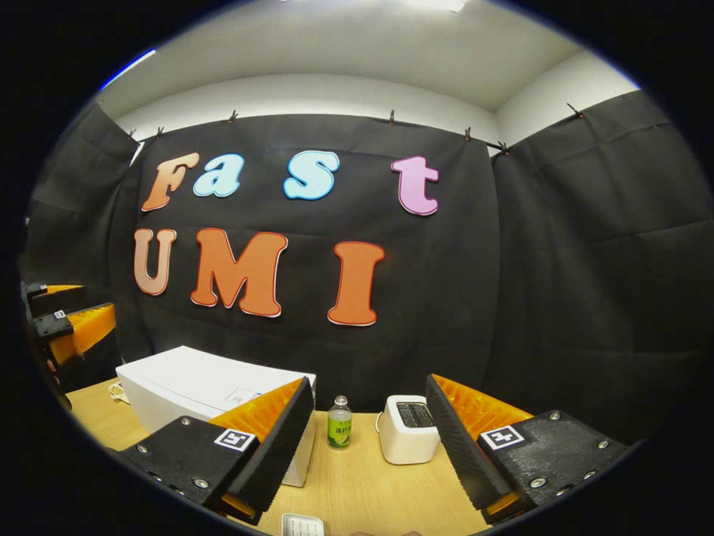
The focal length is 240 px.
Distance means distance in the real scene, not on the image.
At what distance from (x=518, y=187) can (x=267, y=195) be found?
938 millimetres

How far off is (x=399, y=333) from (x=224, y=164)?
0.928m

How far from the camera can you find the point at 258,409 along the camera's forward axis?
93 mm

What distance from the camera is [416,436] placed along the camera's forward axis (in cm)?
33.3

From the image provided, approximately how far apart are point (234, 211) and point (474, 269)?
0.846m

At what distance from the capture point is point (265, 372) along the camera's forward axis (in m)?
0.456

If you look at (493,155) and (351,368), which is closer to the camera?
(351,368)

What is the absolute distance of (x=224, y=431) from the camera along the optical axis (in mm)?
62

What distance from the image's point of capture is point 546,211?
58.9 centimetres

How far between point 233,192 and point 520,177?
3.557 feet

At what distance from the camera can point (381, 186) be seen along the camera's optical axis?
74.8 centimetres

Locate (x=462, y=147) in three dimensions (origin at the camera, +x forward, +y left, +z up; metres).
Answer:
(0.823, -0.445, 0.593)

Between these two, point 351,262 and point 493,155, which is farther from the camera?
point 493,155

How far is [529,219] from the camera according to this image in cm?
66.2

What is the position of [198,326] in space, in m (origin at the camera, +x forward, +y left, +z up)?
(0.653, 0.543, -0.220)

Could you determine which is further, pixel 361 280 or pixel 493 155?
pixel 493 155

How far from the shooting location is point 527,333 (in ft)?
1.912
